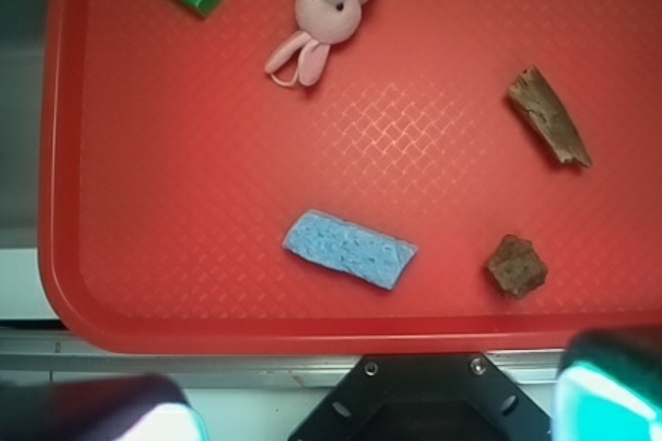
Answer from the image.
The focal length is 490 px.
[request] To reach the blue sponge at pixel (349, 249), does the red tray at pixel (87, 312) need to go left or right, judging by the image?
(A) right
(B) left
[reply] (A)
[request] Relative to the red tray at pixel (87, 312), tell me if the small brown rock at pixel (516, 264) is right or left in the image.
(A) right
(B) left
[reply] (A)
